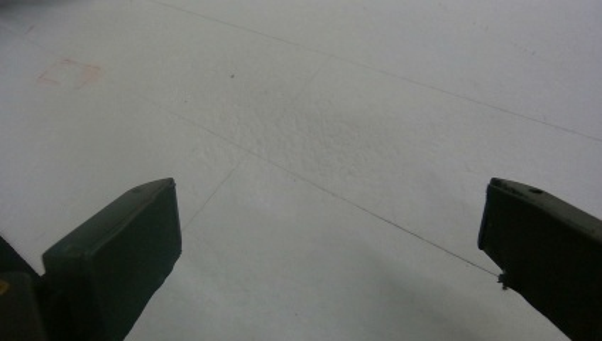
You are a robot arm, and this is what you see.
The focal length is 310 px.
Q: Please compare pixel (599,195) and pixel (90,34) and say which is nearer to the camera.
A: pixel (599,195)
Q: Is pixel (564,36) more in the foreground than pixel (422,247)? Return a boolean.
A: False
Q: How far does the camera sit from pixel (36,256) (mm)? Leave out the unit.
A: 154
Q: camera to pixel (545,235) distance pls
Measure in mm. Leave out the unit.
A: 72
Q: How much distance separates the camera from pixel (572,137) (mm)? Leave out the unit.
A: 156
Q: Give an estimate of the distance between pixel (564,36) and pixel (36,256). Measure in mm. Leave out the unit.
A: 331
